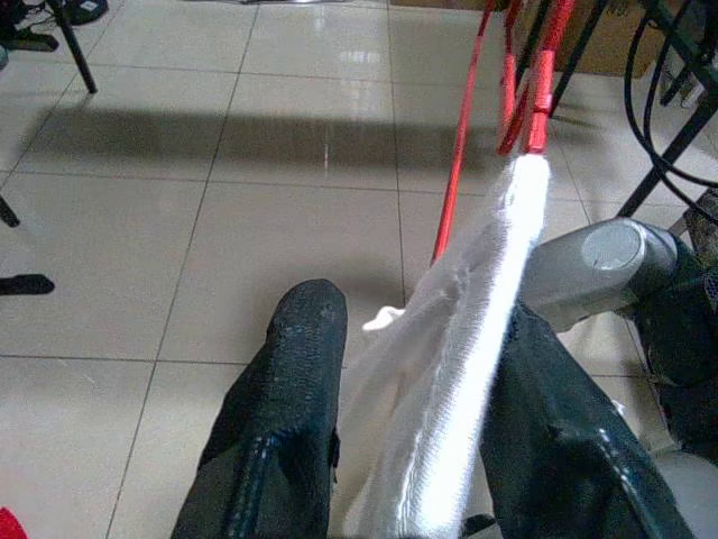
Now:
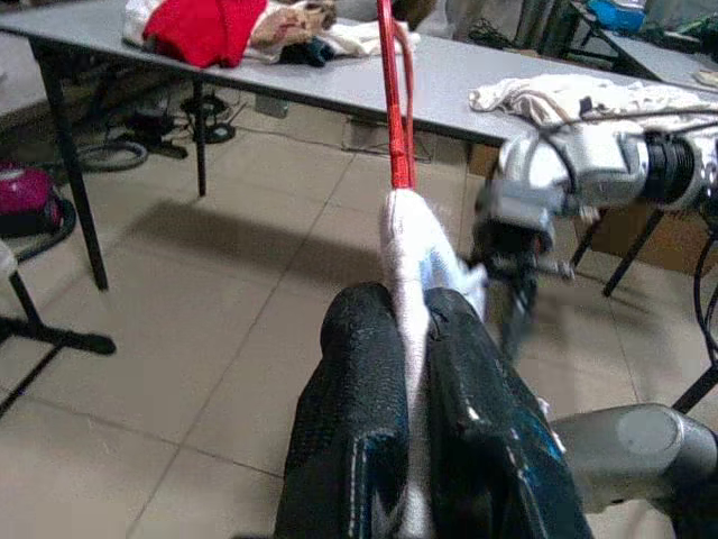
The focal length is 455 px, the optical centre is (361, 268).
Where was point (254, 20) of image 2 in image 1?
out of view
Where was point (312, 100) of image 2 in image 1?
out of view
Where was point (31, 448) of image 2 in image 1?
[3, 401]
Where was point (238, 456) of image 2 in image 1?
[217, 356]
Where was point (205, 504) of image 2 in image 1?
[199, 406]
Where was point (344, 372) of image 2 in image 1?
on the gripper
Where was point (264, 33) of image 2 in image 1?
out of view
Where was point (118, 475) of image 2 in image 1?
[103, 403]
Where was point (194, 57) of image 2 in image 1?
out of view
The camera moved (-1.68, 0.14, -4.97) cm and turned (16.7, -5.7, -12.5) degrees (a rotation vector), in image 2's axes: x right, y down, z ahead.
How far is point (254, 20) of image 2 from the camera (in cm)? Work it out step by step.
In image 1: out of view, so can't triangulate
Depth by eye ≈ 87.4 cm
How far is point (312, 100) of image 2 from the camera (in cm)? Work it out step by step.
In image 1: out of view, so can't triangulate
Depth by eye ≈ 82.2 cm
